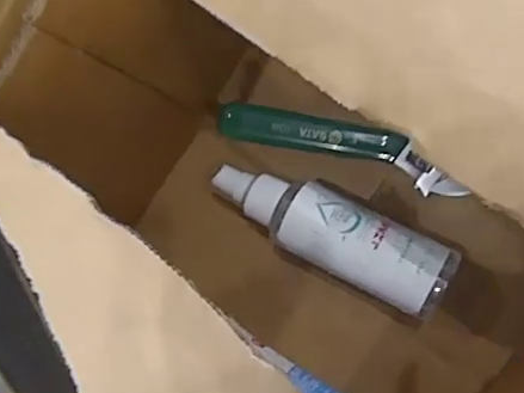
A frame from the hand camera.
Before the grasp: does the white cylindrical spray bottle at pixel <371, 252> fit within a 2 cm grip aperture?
No.

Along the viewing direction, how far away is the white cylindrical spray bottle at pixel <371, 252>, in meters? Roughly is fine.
0.28 m.

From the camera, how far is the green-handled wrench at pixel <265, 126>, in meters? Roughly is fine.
0.32 m.

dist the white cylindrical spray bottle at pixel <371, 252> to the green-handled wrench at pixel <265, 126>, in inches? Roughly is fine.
4 in.

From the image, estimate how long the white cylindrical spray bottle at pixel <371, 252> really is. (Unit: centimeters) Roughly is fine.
14 cm.

